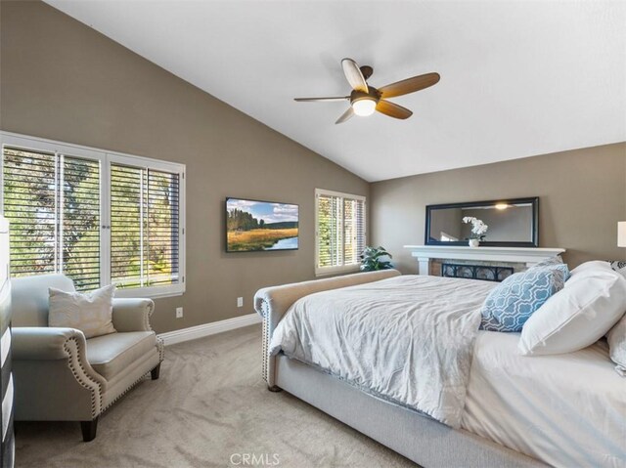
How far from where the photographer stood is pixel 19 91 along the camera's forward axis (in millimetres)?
2518

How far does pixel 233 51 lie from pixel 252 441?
130 inches

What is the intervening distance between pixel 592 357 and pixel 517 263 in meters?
3.56

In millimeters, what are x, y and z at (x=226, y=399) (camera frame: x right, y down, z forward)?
(-637, 1217, 2219)

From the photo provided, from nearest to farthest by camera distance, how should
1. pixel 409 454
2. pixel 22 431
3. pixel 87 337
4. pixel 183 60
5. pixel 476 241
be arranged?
pixel 409 454, pixel 22 431, pixel 87 337, pixel 183 60, pixel 476 241

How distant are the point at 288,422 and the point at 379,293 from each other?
107 centimetres

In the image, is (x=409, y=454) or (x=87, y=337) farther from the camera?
(x=87, y=337)

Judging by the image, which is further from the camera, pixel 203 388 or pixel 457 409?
pixel 203 388

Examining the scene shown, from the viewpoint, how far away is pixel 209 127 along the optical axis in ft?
12.4

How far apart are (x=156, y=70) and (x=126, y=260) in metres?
2.12

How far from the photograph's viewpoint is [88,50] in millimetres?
2904

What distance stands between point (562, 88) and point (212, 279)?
166 inches

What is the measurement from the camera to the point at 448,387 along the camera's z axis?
136 centimetres

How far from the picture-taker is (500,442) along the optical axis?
128 centimetres

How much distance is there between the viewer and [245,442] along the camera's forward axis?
69.6 inches

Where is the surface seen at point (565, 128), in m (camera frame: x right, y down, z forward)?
(2.92, -1.22, 3.47)

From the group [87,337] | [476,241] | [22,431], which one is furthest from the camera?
[476,241]

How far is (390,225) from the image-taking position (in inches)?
227

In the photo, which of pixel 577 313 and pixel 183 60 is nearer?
pixel 577 313

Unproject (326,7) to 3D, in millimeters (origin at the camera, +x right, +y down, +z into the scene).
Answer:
(104, -1782, 2367)

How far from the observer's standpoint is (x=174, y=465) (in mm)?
1592

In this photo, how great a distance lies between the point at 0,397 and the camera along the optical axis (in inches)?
39.8

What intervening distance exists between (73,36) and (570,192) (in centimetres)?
584
